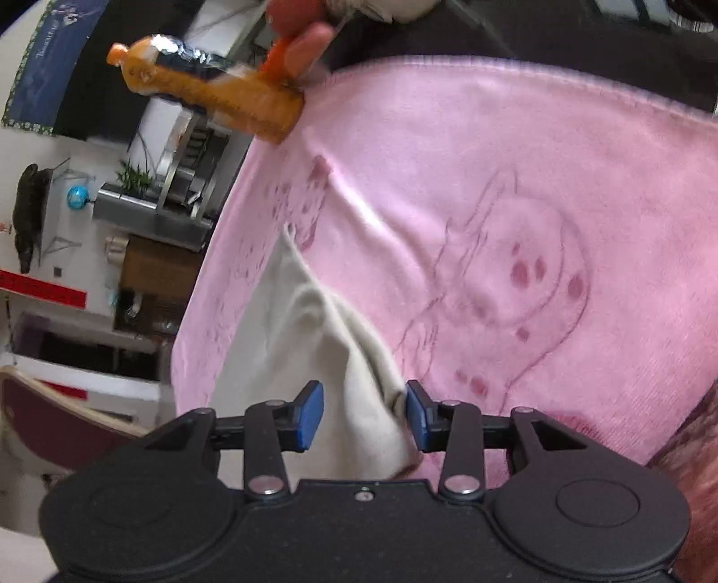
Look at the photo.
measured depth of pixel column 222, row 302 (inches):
17.7
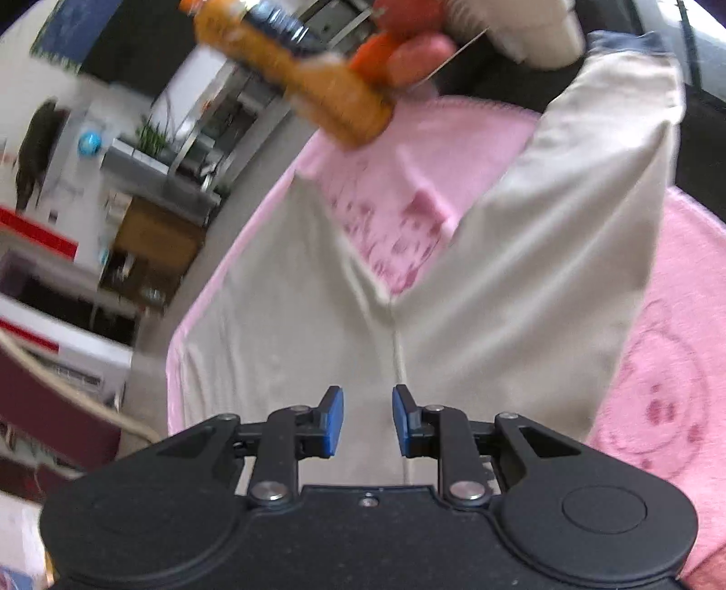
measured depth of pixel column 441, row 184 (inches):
9.9
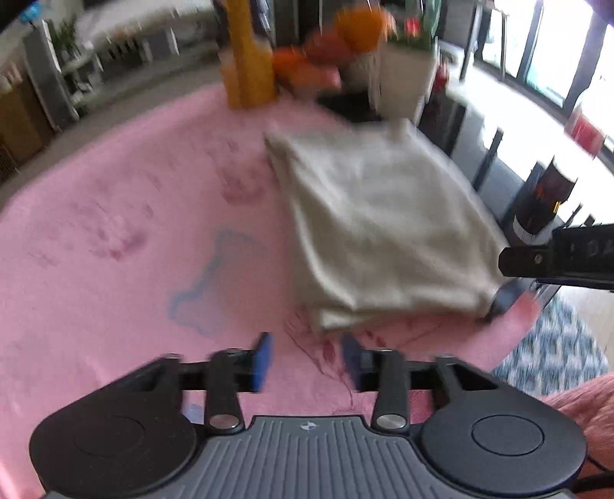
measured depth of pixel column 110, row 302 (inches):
8.9
